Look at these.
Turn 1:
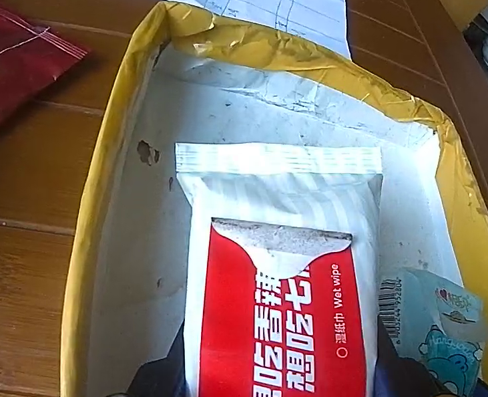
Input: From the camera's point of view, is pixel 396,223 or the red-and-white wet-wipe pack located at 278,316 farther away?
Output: pixel 396,223
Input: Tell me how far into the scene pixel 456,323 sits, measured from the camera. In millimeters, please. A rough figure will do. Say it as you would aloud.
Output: one hundred forty-six millimetres
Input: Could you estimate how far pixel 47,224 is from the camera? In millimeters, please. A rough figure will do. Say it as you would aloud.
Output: one hundred fifty-two millimetres
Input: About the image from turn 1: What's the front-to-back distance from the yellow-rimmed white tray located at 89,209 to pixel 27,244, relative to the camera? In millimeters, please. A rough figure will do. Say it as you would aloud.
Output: thirty-five millimetres
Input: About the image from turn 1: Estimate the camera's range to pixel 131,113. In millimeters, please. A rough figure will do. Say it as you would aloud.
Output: one hundred fifty-four millimetres
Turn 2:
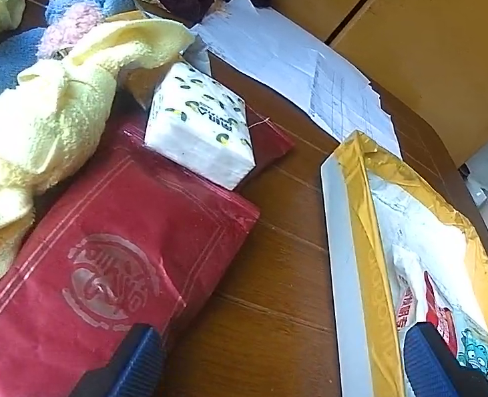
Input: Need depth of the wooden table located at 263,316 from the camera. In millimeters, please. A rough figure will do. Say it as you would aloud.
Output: two hundred eight millimetres
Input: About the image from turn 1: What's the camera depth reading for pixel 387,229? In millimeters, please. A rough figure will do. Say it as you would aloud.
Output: two hundred thirteen millimetres
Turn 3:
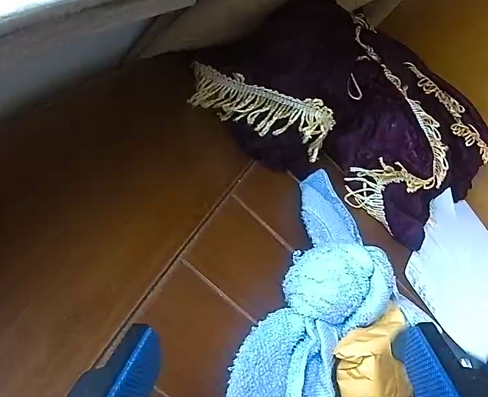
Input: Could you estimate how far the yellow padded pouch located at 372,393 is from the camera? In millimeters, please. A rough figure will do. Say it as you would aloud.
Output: one hundred eighty-seven millimetres
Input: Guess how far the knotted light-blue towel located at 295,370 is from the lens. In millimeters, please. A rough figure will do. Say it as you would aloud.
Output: one hundred eighty-one millimetres
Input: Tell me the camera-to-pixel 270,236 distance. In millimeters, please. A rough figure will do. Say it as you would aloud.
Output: two hundred fifty-two millimetres
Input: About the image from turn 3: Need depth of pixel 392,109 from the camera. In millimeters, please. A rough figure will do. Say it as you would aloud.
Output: three hundred thirty-nine millimetres
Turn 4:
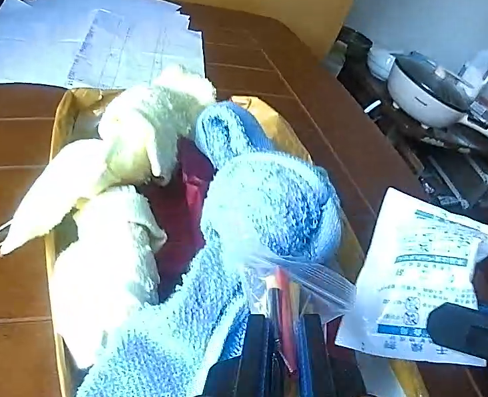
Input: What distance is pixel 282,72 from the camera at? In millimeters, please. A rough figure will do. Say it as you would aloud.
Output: five hundred thirty-six millimetres
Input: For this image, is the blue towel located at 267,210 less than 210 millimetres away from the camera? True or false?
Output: true
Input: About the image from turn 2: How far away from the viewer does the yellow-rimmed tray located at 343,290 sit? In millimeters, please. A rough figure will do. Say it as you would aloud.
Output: two hundred thirty-six millimetres
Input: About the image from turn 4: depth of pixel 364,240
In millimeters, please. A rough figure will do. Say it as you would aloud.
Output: three hundred forty-one millimetres
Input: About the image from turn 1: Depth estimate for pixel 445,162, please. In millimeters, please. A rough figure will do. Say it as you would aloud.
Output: two hundred twenty-five millimetres
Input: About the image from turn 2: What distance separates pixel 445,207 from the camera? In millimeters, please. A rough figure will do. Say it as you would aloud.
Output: three hundred sixty-nine millimetres
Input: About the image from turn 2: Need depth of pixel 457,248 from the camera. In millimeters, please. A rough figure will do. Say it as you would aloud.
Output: three hundred seventy-three millimetres
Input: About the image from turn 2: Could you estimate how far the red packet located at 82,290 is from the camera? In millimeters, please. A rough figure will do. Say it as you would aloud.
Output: one hundred thirty-five millimetres
